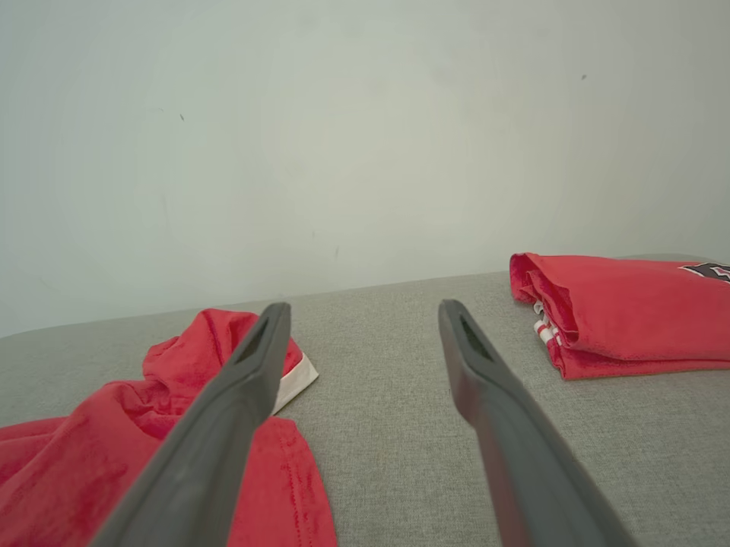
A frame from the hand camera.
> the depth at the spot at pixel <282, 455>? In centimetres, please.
21.3 cm
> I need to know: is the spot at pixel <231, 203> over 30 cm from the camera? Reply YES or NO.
YES
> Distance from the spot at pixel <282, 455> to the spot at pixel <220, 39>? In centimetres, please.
57.4 cm
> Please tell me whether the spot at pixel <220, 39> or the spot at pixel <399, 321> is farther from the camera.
The spot at pixel <220, 39>
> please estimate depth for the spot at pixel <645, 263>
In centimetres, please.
35.0 cm
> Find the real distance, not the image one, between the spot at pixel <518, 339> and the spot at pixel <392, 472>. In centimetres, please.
16.4 cm
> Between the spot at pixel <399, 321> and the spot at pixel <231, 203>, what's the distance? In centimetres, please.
39.9 cm
